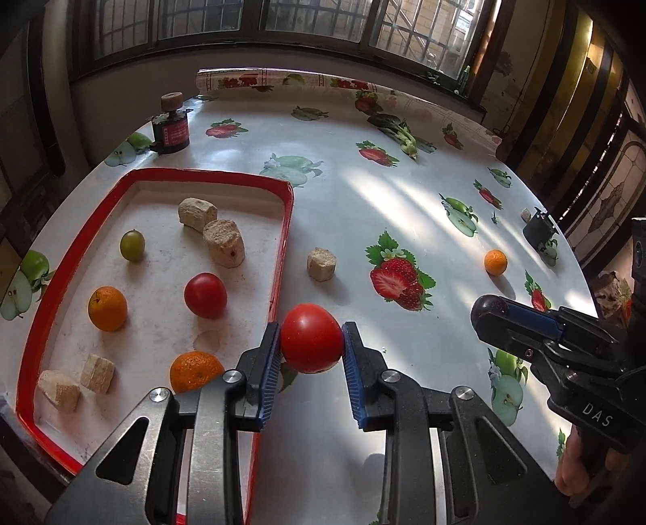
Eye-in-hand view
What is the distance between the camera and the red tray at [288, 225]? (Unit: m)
0.208 m
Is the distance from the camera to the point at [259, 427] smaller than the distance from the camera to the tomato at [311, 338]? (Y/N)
Y
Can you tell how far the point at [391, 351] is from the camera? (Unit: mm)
186 mm
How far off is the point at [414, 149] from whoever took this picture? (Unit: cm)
40.8 cm
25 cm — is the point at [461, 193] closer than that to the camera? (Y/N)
N
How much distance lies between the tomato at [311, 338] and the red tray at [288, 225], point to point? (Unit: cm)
12.5 cm
